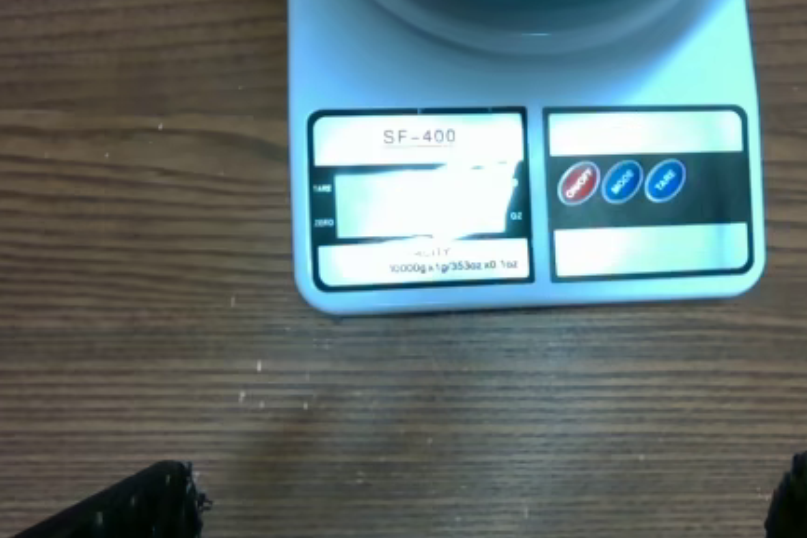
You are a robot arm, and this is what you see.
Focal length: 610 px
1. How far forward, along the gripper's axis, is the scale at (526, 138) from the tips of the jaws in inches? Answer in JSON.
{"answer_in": 4.8}
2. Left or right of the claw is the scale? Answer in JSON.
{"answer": "right"}
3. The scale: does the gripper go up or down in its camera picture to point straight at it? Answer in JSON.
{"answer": "up"}
